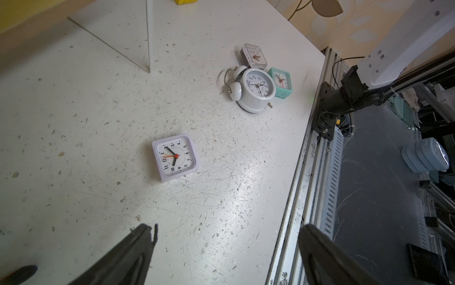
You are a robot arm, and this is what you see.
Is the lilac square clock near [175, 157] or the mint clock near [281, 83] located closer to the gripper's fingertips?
lilac square clock
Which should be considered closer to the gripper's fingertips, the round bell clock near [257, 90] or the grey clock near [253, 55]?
round bell clock
